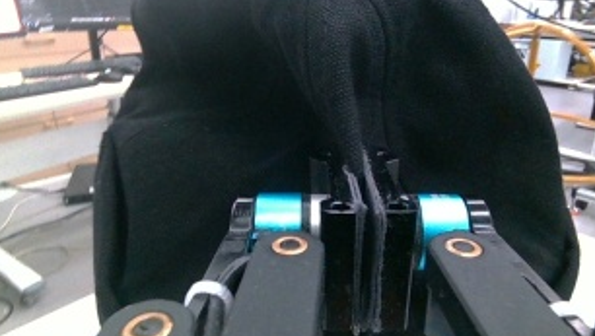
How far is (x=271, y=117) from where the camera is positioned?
124 mm

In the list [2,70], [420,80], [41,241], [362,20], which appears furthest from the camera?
[2,70]

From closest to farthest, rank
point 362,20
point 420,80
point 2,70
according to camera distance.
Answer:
1. point 362,20
2. point 420,80
3. point 2,70

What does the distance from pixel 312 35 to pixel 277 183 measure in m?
0.043

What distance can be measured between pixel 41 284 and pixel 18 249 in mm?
400

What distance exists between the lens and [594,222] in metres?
2.175

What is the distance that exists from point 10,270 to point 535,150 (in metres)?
1.716

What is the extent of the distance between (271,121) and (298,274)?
6.6cm

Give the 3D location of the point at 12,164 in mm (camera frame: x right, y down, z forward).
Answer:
(-1077, -15, 1618)

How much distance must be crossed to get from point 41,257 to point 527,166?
1.885 metres

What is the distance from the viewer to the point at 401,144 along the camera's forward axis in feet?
0.400

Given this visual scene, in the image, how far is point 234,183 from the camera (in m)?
0.121

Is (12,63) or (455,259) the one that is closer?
(455,259)

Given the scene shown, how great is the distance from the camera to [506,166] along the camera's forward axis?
4.81 inches

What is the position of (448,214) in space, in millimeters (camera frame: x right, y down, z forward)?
(31, 10, 86)

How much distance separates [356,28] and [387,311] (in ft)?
0.211

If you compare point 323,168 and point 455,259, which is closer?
point 455,259

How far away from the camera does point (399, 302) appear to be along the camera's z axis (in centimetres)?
9.1

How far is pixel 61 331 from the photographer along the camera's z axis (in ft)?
1.336

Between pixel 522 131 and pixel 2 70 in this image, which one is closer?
pixel 522 131

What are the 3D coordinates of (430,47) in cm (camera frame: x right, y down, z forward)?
(3.7, -3.3, 11.4)

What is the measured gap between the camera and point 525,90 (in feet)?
0.372

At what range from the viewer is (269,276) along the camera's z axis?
0.066 m
